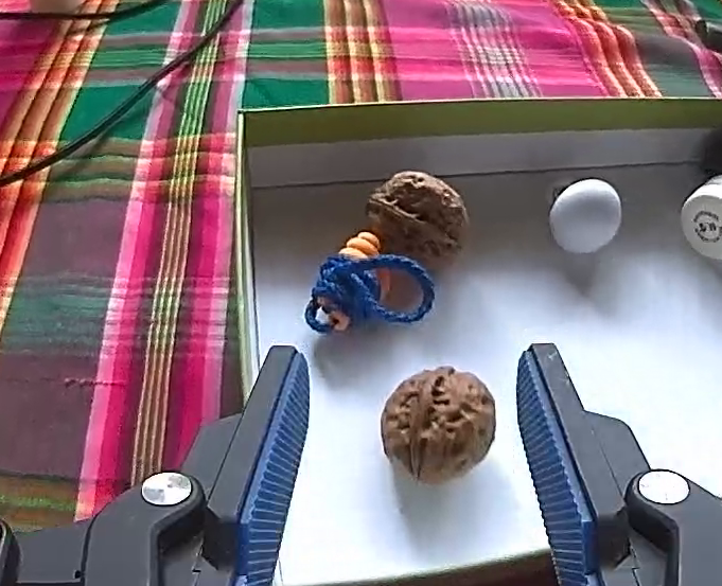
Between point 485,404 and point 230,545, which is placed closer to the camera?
point 230,545

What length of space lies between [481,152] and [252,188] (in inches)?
3.27

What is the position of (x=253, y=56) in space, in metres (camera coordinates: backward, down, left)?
(-0.276, -0.104, 0.049)

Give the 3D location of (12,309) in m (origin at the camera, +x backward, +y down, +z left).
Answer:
(-0.195, 0.009, 0.115)

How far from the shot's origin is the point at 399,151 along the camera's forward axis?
8.74 inches

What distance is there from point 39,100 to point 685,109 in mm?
271

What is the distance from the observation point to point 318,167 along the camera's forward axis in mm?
223

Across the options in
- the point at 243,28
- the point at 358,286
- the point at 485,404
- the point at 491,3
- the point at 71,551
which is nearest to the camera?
the point at 71,551

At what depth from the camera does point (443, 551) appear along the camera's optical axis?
0.519ft

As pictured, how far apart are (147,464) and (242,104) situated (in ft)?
0.492

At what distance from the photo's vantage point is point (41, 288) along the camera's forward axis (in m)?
0.199

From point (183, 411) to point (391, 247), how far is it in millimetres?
78

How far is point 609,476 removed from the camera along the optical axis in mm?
83

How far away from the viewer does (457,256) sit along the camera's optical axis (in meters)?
0.214

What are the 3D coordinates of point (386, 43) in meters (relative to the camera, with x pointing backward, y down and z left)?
(-0.287, -0.115, -0.011)

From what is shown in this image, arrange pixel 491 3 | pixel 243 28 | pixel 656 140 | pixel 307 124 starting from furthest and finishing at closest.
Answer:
pixel 491 3 > pixel 243 28 > pixel 656 140 > pixel 307 124

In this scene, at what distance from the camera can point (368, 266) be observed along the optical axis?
0.593ft

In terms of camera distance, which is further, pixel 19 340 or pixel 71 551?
pixel 19 340

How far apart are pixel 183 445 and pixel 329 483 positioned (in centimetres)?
4.1

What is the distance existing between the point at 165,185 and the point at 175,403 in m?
0.087

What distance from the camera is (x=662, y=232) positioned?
226mm

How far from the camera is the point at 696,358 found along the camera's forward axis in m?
0.194
